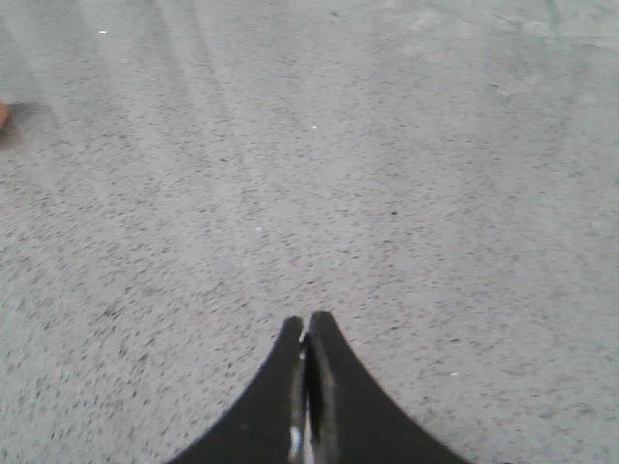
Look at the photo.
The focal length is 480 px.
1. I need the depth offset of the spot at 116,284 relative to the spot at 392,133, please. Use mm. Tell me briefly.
About -90 mm.
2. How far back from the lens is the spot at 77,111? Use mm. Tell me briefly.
Around 394 mm.
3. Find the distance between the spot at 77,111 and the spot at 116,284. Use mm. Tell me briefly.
Close to 201 mm.
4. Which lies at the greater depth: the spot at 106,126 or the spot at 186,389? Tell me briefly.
The spot at 106,126 is farther.
